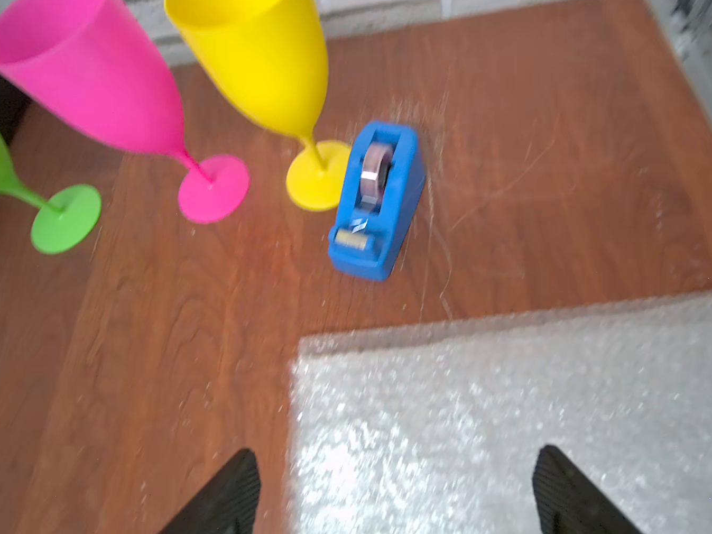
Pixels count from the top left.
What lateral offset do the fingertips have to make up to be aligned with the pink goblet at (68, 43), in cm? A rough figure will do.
19 cm to the left
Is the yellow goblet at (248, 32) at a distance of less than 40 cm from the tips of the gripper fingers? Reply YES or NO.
YES
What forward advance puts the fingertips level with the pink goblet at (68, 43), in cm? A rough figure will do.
17 cm
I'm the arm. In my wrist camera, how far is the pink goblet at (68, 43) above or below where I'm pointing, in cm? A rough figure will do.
10 cm up
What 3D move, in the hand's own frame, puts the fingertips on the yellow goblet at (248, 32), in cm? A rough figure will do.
8 cm to the left, then 11 cm up, then 16 cm forward
